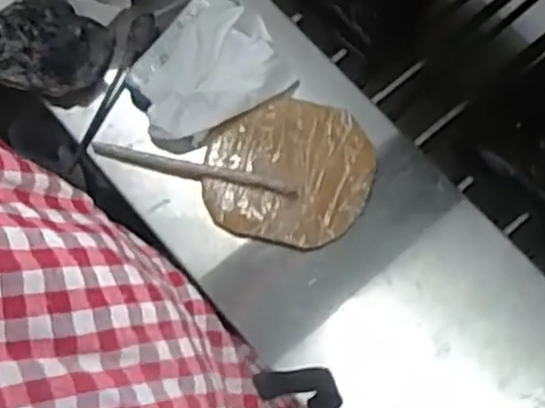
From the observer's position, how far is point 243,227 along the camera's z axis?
668 mm

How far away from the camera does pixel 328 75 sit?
73.0cm

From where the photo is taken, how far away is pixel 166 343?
0.988ft

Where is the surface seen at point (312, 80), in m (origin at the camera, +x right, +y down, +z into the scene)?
(0.042, -0.122, 0.726)

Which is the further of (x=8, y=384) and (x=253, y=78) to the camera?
(x=253, y=78)

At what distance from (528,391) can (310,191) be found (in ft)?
0.88

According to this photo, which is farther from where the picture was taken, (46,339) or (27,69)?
(27,69)

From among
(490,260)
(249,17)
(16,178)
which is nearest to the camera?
(16,178)

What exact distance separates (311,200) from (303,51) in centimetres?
16.4

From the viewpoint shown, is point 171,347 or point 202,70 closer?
point 171,347

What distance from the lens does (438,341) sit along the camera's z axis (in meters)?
0.62

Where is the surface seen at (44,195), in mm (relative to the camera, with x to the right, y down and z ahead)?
(-90, -2, 301)

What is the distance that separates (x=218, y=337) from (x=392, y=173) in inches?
13.78

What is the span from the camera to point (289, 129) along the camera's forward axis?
69.7 centimetres

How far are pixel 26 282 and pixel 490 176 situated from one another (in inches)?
20.52

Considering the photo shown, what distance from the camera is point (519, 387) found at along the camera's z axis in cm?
59.4

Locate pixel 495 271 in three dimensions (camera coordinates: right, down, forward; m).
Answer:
(0.204, 0.061, 0.636)

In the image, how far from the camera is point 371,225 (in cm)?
66.8

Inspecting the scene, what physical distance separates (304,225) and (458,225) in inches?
5.63

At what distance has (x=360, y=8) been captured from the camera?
0.76 m

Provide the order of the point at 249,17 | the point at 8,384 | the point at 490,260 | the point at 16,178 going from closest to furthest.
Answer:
the point at 8,384 → the point at 16,178 → the point at 490,260 → the point at 249,17

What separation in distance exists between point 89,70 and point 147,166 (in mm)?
119

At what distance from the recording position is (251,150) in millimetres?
691
